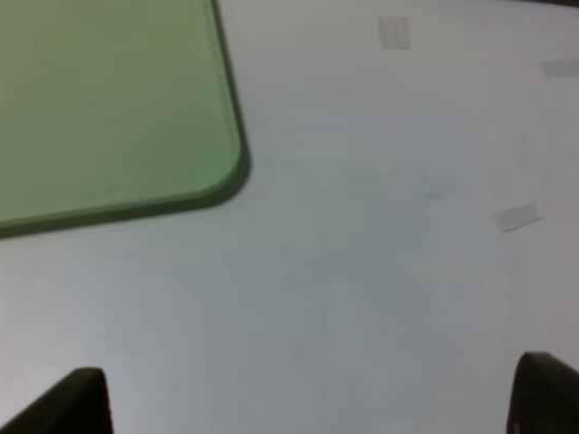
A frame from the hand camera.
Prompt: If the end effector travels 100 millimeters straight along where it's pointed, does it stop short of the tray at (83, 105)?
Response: yep

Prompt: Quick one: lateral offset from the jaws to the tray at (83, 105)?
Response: Roughly 110 millimeters left for the tray at (83, 105).

